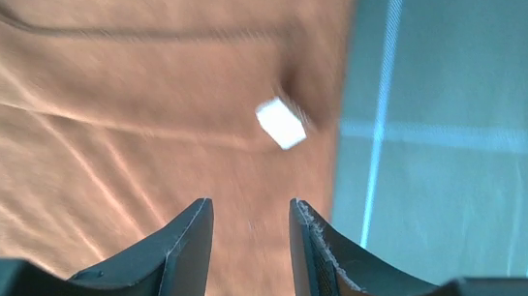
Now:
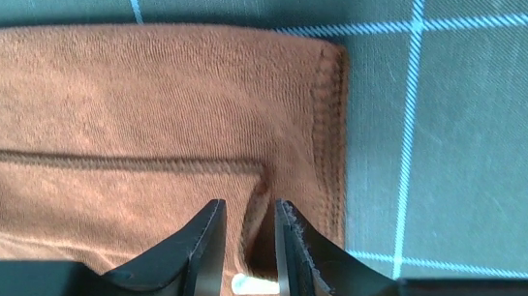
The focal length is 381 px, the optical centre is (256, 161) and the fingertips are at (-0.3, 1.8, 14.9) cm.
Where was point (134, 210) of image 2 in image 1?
[171, 82]
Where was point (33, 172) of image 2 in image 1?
[83, 48]
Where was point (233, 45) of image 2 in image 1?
out of view
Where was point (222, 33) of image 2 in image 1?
out of view
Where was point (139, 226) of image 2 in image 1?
[171, 100]
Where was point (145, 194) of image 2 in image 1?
[188, 64]
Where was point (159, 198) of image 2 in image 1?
[200, 67]
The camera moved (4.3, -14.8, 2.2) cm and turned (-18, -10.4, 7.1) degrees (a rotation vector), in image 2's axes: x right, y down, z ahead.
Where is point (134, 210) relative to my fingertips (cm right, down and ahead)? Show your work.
In image 1: (171, 82)
Lens distortion: small
Without the rotation = (171, 82) rotated by (18, 10.4, -7.1) degrees = (218, -44)
Disparity in y = -44 - 210 = -254 px
Pixels from centre = -44 - 161 = -205 px
Depth = (focal length * move down - pixels from centre * move ahead) / disparity = (381 * (-14.8) - (-205) * 2.2) / (-254) = (-5638.8 - (-451)) / (-254) = -5187.8 / (-254) = 20.4 cm
Right of the camera = (x - centre x) * depth / focal length = (134 - 256) * 20.4 / 381 = -6.5 cm
Down from the camera = (y - centre y) * depth / focal length = (210 - 161) * 20.4 / 381 = 2.6 cm
Offset = (right, down, depth) - fingertips = (-6.5, 2.6, 20.4) - (-0.3, 1.8, 14.9) = (-6.2, 0.8, 5.5) cm
Between the fingers? no
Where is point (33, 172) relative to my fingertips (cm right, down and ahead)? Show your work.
In image 1: (83, 48)
Lens distortion: small
Without the rotation = (83, 48) rotated by (18, 10.4, -7.1) degrees = (122, -65)
Disparity in y = -65 - 172 = -237 px
Pixels from centre = -65 - 161 = -226 px
Depth = (focal length * move down - pixels from centre * move ahead) / disparity = (381 * (-14.8) - (-226) * 2.2) / (-237) = (-5638.8 - (-497.2)) / (-237) = -5141.6 / (-237) = 21.7 cm
Right of the camera = (x - centre x) * depth / focal length = (33 - 256) * 21.7 / 381 = -12.7 cm
Down from the camera = (y - centre y) * depth / focal length = (172 - 161) * 21.7 / 381 = 0.6 cm
Offset = (right, down, depth) - fingertips = (-12.7, 0.6, 21.7) - (-0.3, 1.8, 14.9) = (-12.4, -1.2, 6.8) cm
Between the fingers? no
